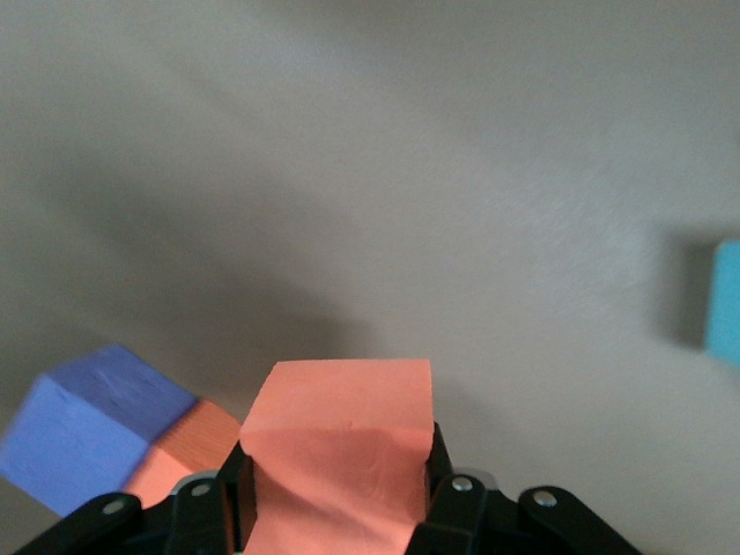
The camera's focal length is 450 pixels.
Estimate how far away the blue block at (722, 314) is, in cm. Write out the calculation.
Actual size ~ 5.8 cm
Edge pixels: (722, 245), (722, 359)
Size in the image = 359 - 245 = 114 px
Distance = focal length * actual size / size in the image = 450 * 5.8 / 114 = 22.9 cm
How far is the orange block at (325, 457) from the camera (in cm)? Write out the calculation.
Actual size ~ 5.0 cm
Edge pixels: (252, 457), (427, 457)
Size in the image = 427 - 252 = 175 px
Distance = focal length * actual size / size in the image = 450 * 5.0 / 175 = 12.9 cm
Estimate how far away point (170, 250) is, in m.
0.262
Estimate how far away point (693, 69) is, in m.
0.225
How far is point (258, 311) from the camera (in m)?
0.263
